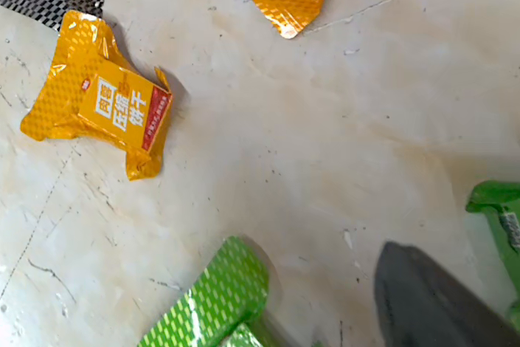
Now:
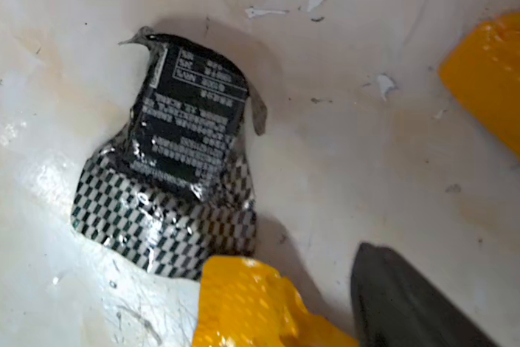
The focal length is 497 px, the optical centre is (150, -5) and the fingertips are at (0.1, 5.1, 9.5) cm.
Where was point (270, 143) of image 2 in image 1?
out of view
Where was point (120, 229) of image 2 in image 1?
out of view
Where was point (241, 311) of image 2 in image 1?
[79, 44]
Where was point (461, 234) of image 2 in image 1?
[211, 31]
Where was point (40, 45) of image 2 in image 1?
out of view
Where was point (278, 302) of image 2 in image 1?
[102, 40]
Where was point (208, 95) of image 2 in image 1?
out of view
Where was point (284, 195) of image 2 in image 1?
[121, 2]
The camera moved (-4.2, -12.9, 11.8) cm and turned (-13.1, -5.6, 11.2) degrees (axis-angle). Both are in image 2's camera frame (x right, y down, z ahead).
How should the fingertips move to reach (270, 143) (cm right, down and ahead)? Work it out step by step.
Match in image 1: out of view, so can't triangulate
Depth by eye ≈ 18.0 cm
Right of the camera ≈ 4.3 cm
Down from the camera ≈ 5.0 cm
From the fingertips = (right, down, depth) − fingertips = (4.3, 5.0, 18.0) − (0.1, 5.1, 9.5) = (4.2, -0.1, 8.5) cm
Is that point where the fingertips would close? no
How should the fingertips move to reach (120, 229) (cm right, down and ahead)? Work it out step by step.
Match in image 1: out of view, so can't triangulate
Depth by eye ≈ 17.4 cm
Right of the camera ≈ -1.1 cm
Down from the camera ≈ 7.7 cm
From the fingertips = (right, down, depth) − fingertips = (-1.1, 7.7, 17.4) − (0.1, 5.1, 9.5) = (-1.2, 2.6, 7.9) cm
Is that point where the fingertips would close? no
